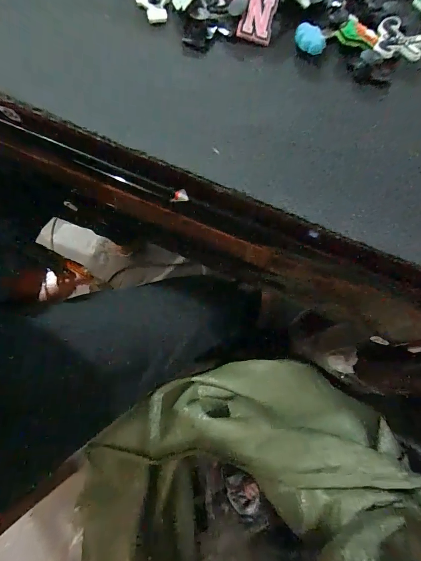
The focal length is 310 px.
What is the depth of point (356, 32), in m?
0.177
